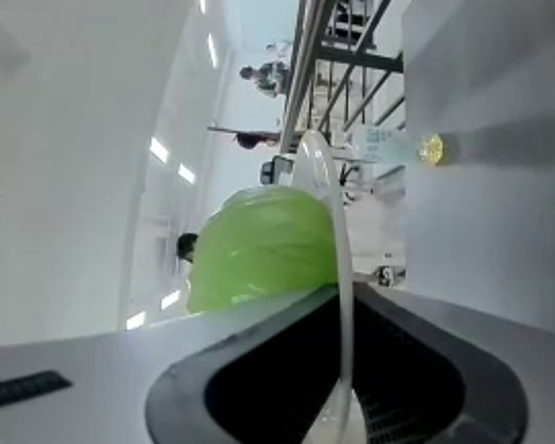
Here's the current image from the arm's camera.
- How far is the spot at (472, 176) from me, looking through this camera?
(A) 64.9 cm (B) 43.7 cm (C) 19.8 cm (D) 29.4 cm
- B
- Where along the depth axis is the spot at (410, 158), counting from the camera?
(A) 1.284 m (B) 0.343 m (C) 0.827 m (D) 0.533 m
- D
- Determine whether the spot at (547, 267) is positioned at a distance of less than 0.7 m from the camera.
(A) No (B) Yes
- B
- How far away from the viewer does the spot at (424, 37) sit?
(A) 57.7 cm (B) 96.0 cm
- A
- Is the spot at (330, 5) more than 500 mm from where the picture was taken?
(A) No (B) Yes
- B
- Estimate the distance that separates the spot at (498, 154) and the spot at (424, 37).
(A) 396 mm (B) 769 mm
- A
